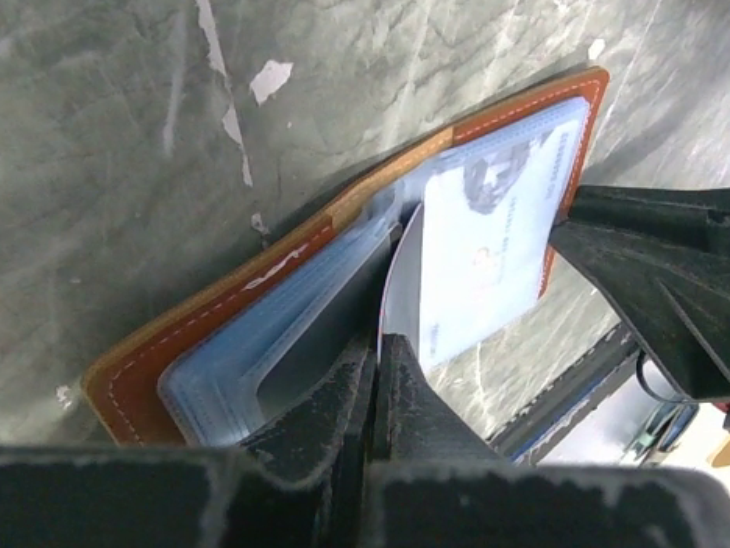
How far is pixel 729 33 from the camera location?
0.767 feet

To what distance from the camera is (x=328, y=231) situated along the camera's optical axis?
0.14 metres

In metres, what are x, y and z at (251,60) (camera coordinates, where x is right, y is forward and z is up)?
(-0.020, 0.108, 0.037)

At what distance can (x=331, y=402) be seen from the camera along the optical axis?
9.7 cm

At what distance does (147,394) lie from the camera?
0.13 m

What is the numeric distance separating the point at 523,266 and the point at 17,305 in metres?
0.15

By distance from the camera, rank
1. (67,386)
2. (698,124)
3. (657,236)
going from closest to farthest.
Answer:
(67,386), (657,236), (698,124)

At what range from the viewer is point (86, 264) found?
0.363 feet

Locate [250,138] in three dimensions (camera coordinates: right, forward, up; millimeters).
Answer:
(-21, 117, 26)

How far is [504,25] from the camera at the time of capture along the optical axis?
5.69 inches

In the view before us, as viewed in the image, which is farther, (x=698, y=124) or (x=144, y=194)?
(x=698, y=124)

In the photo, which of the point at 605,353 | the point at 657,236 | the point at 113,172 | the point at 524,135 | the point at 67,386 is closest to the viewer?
the point at 113,172

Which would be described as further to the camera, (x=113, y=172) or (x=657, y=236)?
(x=657, y=236)

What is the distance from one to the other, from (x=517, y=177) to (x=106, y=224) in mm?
111

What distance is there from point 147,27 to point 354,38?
4.1 cm

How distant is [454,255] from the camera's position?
18.0cm

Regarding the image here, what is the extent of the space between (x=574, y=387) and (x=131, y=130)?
355mm

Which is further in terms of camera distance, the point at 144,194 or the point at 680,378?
the point at 680,378

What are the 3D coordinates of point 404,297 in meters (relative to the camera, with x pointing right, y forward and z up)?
(0.012, 0.173, -0.007)

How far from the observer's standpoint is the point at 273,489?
0.137 ft

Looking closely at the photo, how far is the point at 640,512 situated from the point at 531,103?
147 mm

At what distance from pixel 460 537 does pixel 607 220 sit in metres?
0.20

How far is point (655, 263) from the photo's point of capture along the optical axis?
7.22 inches
